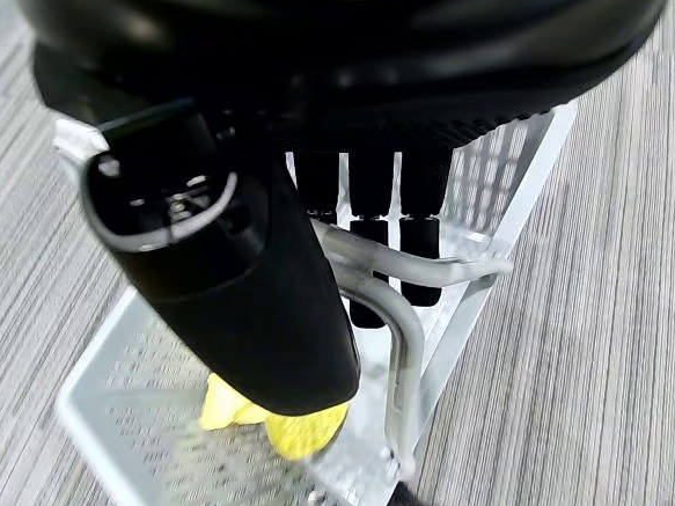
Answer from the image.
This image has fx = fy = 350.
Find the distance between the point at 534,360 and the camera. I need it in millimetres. The distance from the camera to the point at 534,360 is 550 mm.
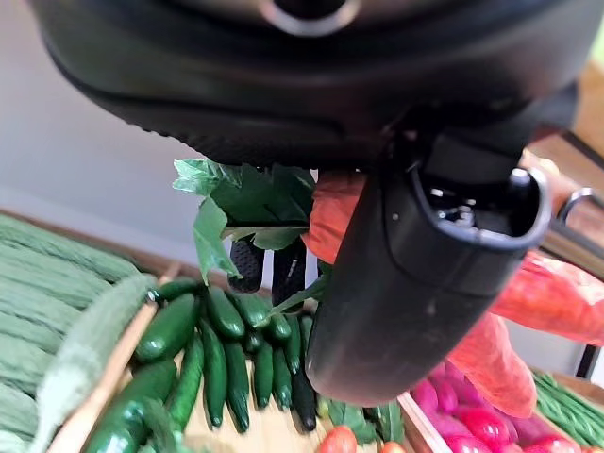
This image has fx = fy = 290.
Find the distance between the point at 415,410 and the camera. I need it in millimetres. The distance from the camera to the point at 415,410 is 441 mm.
